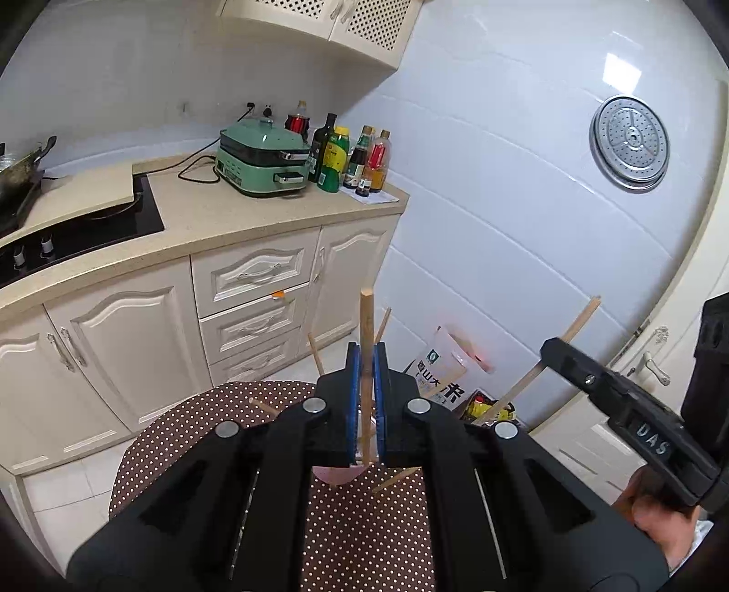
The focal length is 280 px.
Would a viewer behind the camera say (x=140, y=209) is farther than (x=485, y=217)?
No

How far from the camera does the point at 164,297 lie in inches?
21.08

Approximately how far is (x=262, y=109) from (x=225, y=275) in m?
0.737

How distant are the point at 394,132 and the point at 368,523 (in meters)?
1.184

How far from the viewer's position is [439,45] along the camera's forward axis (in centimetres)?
75.0

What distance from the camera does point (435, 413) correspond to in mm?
73

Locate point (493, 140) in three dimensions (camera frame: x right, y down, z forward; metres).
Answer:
(0.419, -0.464, 0.776)

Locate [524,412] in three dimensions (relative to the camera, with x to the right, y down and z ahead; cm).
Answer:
(65.0, 53.7, 93.3)

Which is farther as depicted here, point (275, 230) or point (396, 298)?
point (396, 298)

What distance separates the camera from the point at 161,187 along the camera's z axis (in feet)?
2.159

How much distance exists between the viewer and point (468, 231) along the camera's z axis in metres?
0.938

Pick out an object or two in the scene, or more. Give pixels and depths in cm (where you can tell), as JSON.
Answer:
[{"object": "wooden chopstick", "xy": [366, 328]}, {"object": "pink cup", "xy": [335, 475], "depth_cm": 30.2}, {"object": "brown dotted table", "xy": [192, 424], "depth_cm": 31.5}, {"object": "green cooker", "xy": [262, 160], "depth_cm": 68.9}]

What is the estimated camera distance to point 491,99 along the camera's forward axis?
0.724 metres

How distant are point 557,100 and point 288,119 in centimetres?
96.3

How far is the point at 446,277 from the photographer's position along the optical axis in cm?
104.6

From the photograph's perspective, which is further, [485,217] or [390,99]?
[390,99]

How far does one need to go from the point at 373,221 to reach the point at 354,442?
0.963m

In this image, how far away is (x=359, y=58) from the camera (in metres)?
0.847
